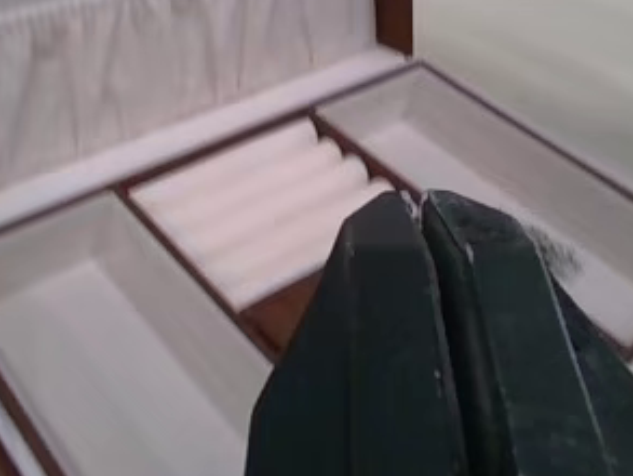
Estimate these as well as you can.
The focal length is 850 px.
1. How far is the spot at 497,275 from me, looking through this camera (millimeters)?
74
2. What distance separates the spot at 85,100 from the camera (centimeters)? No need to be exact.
29
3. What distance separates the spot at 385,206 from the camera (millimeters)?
86
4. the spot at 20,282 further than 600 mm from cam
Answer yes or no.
No.
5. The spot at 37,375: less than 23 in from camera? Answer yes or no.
Yes.
